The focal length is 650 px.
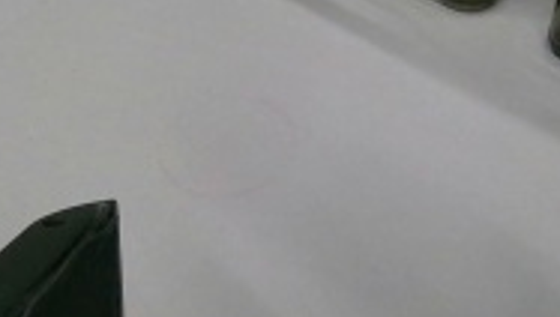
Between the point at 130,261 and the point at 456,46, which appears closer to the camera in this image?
the point at 130,261

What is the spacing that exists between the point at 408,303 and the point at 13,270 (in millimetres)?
96

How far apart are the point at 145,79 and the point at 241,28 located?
38mm

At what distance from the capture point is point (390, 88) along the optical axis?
195 mm

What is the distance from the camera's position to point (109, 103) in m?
0.204

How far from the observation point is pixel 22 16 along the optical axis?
241mm

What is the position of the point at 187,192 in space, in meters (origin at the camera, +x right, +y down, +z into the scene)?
(-0.025, 0.009, 0.175)

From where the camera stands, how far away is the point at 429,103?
0.622 feet

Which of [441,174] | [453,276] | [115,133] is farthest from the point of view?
[115,133]

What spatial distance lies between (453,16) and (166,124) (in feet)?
0.331

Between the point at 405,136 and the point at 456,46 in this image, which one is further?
the point at 456,46

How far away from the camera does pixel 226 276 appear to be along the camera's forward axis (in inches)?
6.14

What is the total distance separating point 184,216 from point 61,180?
4.0 cm

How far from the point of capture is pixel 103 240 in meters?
0.086

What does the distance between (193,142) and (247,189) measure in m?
0.025

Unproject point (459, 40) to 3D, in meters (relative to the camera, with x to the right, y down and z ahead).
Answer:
(0.057, -0.038, 0.208)

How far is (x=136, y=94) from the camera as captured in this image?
0.674ft

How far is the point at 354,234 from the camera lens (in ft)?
0.526

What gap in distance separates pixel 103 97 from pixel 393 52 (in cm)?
9.2

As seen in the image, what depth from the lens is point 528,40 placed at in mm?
205

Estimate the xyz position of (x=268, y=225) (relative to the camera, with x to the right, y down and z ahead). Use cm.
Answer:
(-0.3, 1.7, 16.5)

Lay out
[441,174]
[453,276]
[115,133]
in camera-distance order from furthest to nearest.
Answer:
[115,133], [441,174], [453,276]
